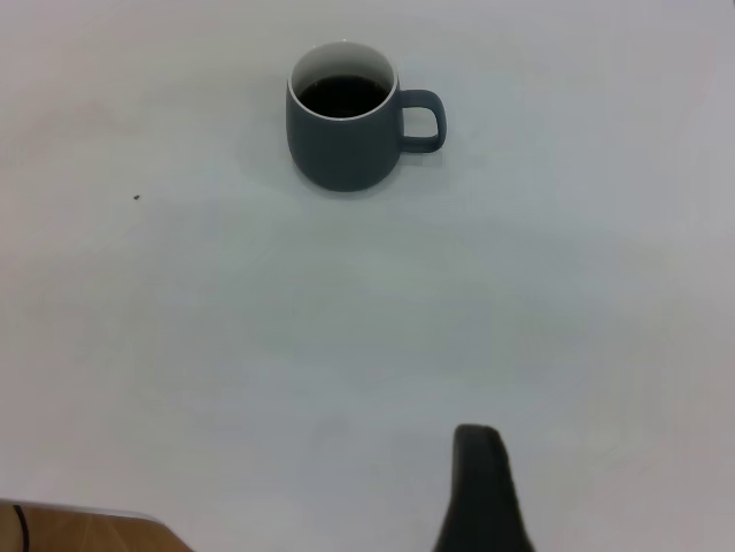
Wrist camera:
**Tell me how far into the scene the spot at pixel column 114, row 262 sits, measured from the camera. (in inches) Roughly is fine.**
21

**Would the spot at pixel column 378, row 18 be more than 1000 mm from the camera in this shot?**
No.

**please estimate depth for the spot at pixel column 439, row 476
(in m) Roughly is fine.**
0.47

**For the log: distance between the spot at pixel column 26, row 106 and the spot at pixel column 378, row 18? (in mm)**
330

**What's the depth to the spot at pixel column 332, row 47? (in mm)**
514

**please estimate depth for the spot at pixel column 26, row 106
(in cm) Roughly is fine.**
62

